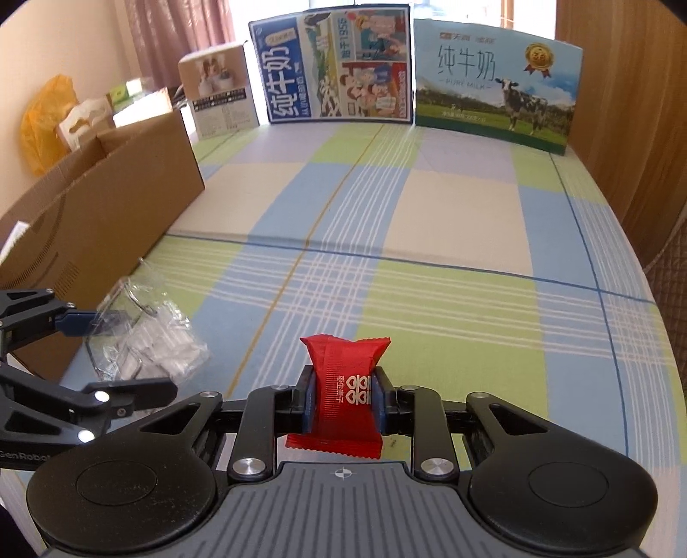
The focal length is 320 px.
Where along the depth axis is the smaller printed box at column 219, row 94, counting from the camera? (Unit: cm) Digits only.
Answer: 49.4
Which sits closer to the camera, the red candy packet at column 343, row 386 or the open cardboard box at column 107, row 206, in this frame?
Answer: red candy packet
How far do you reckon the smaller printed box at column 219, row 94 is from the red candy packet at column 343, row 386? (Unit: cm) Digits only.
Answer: 60.9
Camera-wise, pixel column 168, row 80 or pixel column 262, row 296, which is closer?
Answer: pixel column 262, row 296
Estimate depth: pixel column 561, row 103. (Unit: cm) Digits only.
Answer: 34.8
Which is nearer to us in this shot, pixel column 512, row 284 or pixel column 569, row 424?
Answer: pixel column 569, row 424
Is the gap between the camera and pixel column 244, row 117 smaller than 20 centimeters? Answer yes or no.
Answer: no
